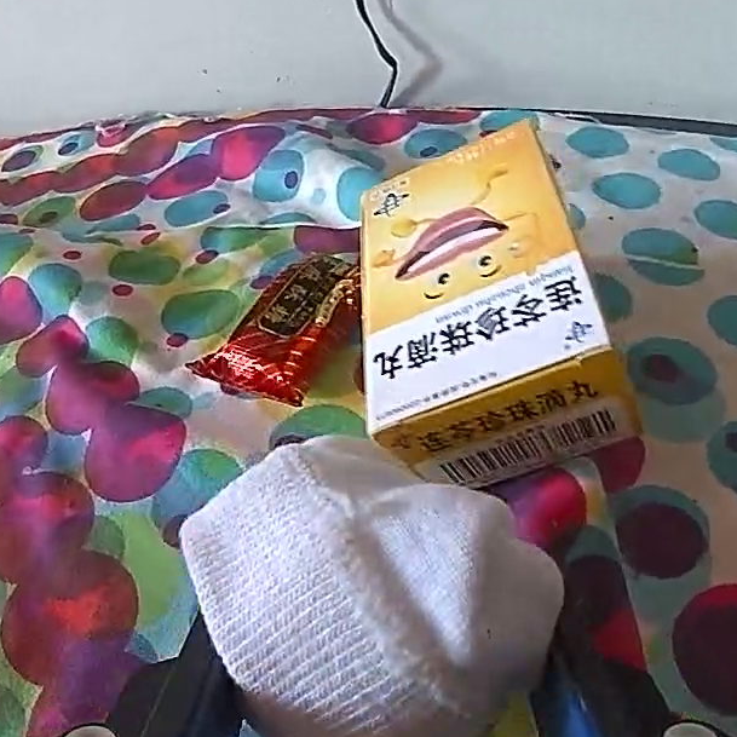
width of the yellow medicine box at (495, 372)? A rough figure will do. 2 inches
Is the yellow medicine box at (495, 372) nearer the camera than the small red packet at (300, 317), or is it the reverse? The nearer one is the yellow medicine box.
